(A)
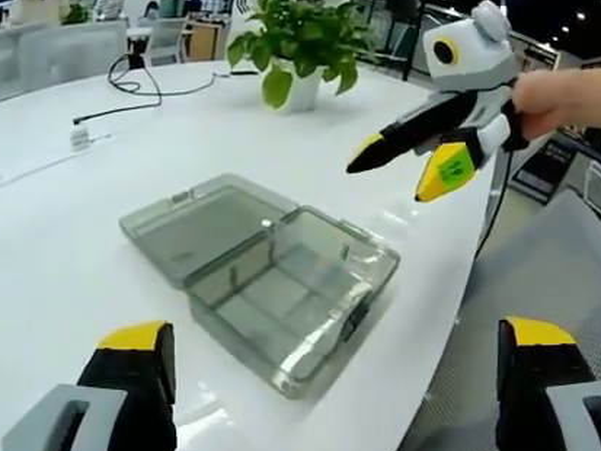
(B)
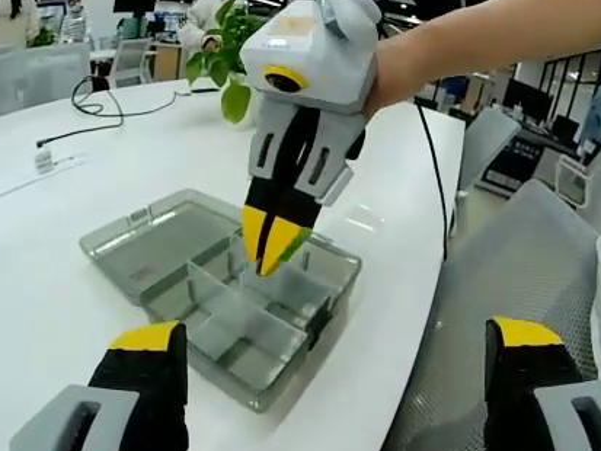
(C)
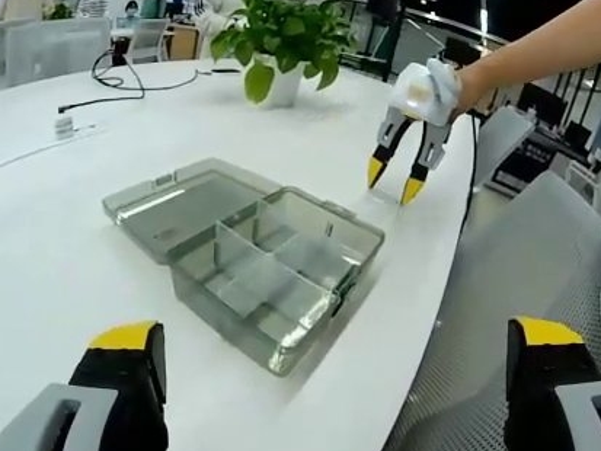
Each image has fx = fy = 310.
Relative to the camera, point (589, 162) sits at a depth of 173.2 cm.
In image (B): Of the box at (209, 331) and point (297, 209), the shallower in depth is point (297, 209).
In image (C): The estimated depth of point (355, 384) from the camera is 20.5 cm.
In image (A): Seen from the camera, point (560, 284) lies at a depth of 20.1 cm.
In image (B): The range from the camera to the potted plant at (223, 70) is 62.7 cm.
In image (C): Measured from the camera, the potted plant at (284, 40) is 60.7 cm away.
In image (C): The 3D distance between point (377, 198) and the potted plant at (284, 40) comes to 44.2 cm.
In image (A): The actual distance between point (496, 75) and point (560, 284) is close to 19.8 cm.
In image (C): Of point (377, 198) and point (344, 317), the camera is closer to point (344, 317).
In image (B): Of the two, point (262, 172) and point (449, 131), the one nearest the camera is point (262, 172).
